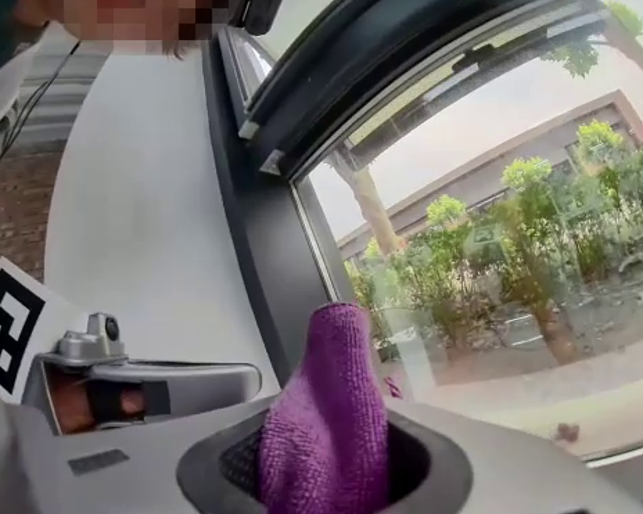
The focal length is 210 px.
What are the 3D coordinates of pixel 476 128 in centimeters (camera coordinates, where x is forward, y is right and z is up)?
(20.0, 18.0, 16.0)

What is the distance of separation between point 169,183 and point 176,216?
2.30 inches

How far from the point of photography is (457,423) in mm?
53

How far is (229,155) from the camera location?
314 millimetres

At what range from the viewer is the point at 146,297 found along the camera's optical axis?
200mm

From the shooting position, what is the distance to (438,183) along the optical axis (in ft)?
0.79

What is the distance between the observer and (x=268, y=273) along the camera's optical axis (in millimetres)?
270

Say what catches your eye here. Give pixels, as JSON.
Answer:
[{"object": "cloth", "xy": [327, 441]}]

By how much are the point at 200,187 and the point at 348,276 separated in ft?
0.90

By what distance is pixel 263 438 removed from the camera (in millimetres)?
60

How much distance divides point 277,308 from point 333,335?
0.18 meters

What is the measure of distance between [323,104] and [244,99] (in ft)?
0.59

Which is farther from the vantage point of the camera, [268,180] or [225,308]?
[268,180]

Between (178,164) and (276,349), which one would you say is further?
(178,164)

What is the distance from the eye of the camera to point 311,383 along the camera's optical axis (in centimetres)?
7.9

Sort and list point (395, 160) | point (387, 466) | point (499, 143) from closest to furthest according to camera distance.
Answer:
1. point (387, 466)
2. point (499, 143)
3. point (395, 160)

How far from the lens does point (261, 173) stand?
0.34m

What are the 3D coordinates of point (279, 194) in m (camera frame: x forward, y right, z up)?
(0.350, -0.071, 0.106)
